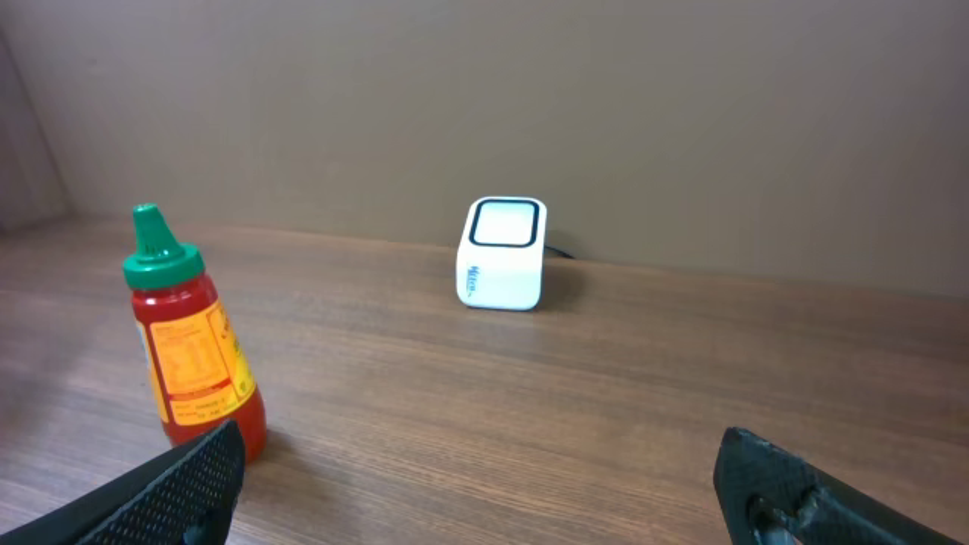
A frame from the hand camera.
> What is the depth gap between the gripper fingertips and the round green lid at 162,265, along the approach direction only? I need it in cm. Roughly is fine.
18 centimetres
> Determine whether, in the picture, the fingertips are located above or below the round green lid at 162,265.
below
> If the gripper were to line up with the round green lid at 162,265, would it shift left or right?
left
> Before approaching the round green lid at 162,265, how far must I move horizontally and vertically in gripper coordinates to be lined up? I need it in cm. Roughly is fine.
left by 18 centimetres / down by 4 centimetres
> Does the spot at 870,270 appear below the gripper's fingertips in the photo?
no
